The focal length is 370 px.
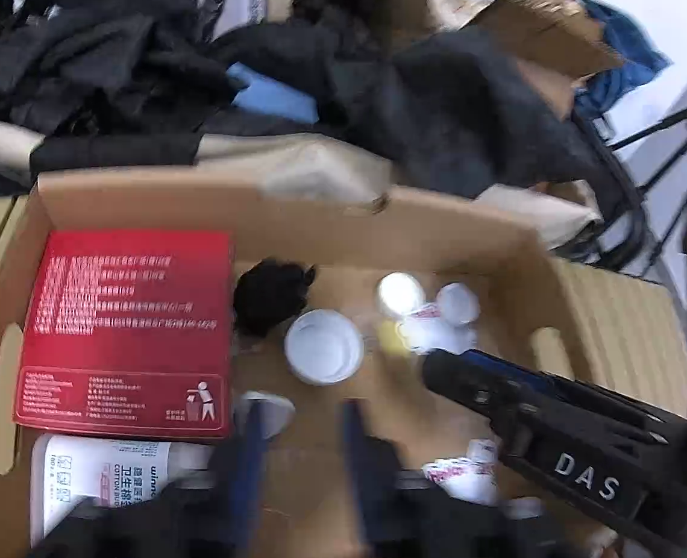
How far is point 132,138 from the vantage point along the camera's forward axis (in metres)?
0.242

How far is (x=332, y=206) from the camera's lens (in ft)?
0.635

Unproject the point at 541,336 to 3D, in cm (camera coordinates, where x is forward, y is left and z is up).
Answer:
(22.3, -13.4, -3.5)

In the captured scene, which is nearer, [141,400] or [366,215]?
[141,400]

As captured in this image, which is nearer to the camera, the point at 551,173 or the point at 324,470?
the point at 324,470

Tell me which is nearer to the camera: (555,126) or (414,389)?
(414,389)

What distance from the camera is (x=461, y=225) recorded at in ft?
0.723

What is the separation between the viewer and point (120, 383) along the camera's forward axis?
0.419 ft

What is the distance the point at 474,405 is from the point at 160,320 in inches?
5.40

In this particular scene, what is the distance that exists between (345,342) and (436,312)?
0.265 ft

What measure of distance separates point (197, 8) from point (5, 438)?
0.594 m

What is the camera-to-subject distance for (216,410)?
136 mm

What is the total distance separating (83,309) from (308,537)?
6.07 inches

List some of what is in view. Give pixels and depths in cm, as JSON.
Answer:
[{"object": "open cardboard box", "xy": [426, 227], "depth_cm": 21.9}, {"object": "red box", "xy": [125, 329], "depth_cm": 14.0}, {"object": "white cotton-bud pack", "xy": [94, 480], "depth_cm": 10.0}]

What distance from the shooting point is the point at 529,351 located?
0.763ft

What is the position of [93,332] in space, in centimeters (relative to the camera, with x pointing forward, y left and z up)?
(13.5, 10.9, -2.1)

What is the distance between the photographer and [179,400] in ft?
0.437

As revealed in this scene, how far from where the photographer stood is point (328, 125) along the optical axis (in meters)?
0.437
